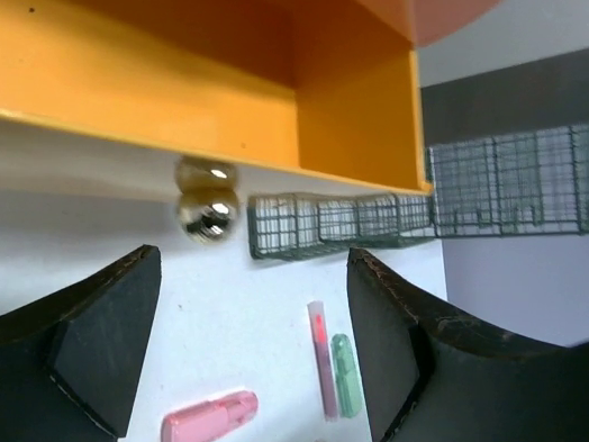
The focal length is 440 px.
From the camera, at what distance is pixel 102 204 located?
0.264 meters

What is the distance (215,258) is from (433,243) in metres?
0.448

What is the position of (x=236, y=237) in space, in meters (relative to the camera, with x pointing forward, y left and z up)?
(0.354, 0.047, -0.013)

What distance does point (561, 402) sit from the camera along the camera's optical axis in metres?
0.047

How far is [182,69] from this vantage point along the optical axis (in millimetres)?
198

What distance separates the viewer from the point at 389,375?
0.099 metres

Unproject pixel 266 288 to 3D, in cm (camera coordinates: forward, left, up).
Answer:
(38.0, 2.4, -5.8)

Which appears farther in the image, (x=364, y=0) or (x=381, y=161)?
(x=381, y=161)

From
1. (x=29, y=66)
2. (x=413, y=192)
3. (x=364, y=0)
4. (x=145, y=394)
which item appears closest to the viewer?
(x=29, y=66)

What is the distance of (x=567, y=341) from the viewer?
2.195 ft

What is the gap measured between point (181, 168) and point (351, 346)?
0.388 metres

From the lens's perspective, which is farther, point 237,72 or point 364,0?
point 237,72

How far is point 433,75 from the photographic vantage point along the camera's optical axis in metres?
0.316

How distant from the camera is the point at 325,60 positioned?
0.248 meters

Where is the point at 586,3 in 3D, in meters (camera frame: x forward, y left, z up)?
(0.254, -0.165, 0.123)

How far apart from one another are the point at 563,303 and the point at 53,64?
725mm

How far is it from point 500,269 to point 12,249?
682mm

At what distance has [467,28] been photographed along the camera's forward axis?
294mm

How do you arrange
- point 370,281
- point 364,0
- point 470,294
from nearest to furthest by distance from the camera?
point 370,281 < point 364,0 < point 470,294

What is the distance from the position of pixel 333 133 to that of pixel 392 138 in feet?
0.128

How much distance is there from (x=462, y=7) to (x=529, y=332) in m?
0.643

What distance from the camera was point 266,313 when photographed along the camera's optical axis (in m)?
0.378

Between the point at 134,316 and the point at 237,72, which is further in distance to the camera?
the point at 237,72
